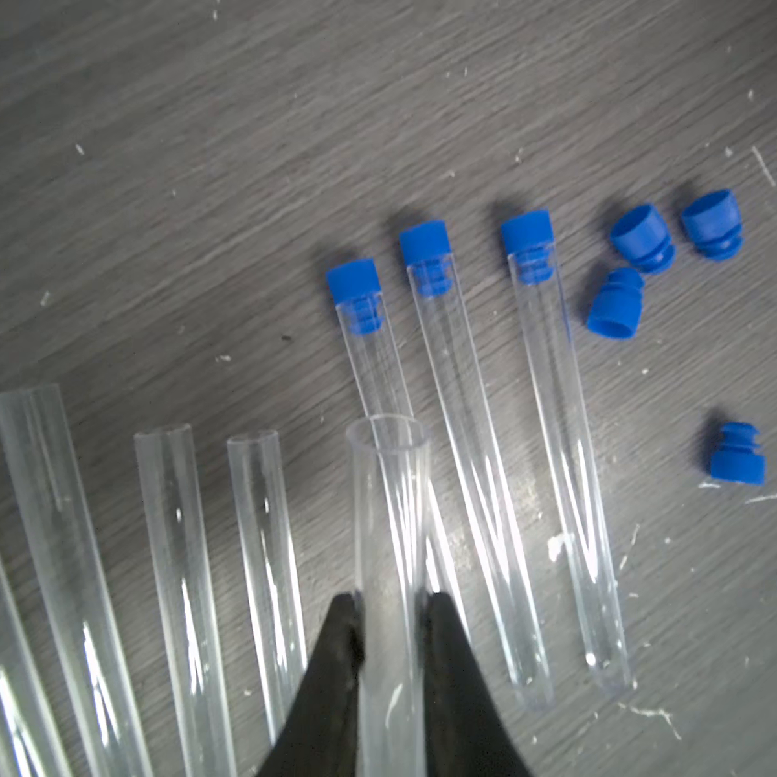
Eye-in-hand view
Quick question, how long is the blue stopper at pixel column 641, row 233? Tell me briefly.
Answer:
It's 22 mm long.
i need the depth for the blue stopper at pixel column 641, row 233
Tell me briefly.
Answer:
Somewhere near 141 mm.
